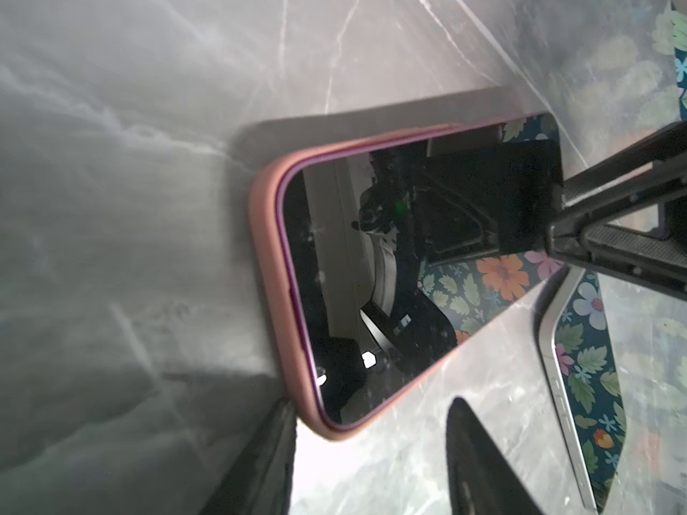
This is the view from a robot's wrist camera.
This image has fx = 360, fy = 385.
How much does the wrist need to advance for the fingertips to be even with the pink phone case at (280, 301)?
About 0.9 centimetres.
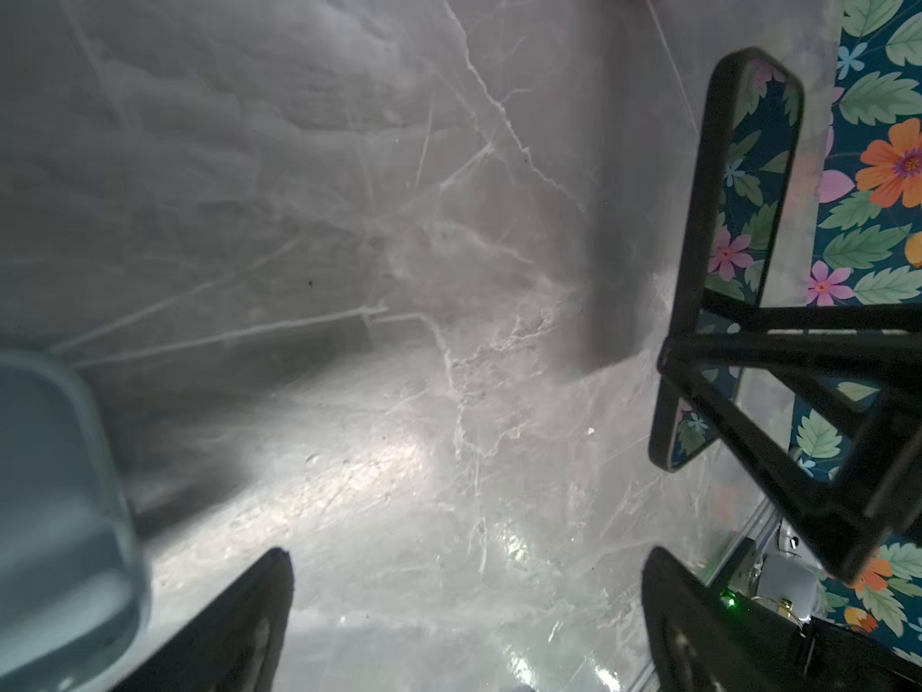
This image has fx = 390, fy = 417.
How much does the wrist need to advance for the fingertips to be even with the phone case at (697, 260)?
About 9.5 centimetres.
